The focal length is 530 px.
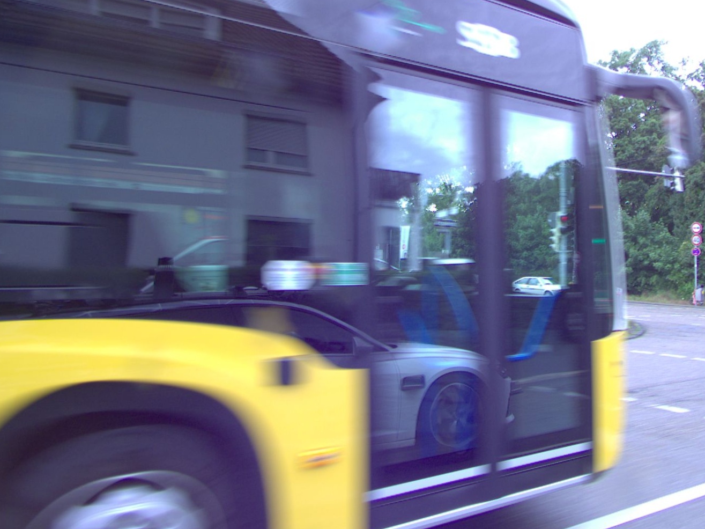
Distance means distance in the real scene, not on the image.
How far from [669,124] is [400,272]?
1.78 meters

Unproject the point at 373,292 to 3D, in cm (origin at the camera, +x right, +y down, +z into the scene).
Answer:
(15, 18, 367)

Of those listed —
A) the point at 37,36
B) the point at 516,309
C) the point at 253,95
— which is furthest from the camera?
the point at 516,309

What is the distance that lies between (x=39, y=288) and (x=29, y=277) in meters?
0.06

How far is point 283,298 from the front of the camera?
2095 millimetres

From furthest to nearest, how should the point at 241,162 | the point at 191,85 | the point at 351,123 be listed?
the point at 351,123 > the point at 241,162 > the point at 191,85

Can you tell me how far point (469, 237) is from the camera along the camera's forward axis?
2491 mm

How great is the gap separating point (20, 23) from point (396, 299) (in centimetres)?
197

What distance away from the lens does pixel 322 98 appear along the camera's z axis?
2.15 metres

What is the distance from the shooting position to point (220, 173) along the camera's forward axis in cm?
390

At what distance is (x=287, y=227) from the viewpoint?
2181mm

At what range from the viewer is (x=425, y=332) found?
342 cm

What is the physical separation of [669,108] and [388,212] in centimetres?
264

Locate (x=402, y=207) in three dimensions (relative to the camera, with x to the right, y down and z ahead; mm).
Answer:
(493, -523, 5074)

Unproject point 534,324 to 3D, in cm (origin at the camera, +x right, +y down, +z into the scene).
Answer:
(101, 32, 284)

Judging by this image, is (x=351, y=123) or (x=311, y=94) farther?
(x=351, y=123)

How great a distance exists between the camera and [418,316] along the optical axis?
3518 millimetres

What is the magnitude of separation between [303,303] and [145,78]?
94cm

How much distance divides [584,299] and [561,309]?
0.29 meters

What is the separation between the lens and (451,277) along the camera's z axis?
2406mm

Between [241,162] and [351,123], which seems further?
[351,123]

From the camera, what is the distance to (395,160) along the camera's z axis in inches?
179

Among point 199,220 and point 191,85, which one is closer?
point 191,85
